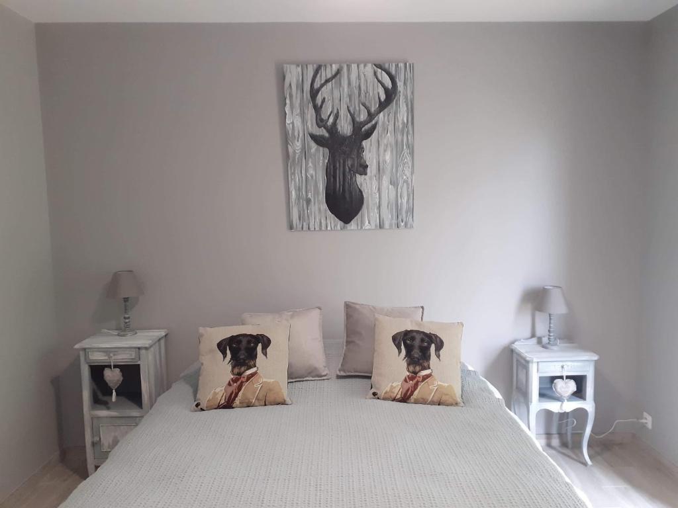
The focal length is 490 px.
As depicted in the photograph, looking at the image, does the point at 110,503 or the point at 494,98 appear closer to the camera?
the point at 110,503

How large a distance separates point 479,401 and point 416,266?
1.03 m

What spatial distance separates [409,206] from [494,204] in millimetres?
549

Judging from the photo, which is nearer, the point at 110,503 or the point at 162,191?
the point at 110,503

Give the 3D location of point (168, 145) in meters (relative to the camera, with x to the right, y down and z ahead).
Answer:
(-1.07, -0.68, 3.11)

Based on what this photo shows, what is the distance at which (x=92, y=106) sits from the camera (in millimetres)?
3082

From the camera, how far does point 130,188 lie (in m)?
3.13

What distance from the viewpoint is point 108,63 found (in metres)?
3.06

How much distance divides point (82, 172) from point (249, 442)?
211 centimetres

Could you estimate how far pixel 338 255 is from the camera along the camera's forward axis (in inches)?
126

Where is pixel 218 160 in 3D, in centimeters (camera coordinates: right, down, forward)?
(-77, -59, 313)

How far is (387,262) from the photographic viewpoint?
321 centimetres

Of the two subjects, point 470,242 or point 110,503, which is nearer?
point 110,503

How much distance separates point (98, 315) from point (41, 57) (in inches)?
64.6

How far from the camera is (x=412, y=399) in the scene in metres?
2.40

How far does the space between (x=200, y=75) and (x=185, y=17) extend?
329 millimetres

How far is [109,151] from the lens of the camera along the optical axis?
3109mm

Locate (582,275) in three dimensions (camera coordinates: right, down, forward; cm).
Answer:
(160, 14, 323)

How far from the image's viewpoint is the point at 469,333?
10.7 feet

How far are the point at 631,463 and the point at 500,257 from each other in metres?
1.45

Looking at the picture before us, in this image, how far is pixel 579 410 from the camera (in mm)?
3275
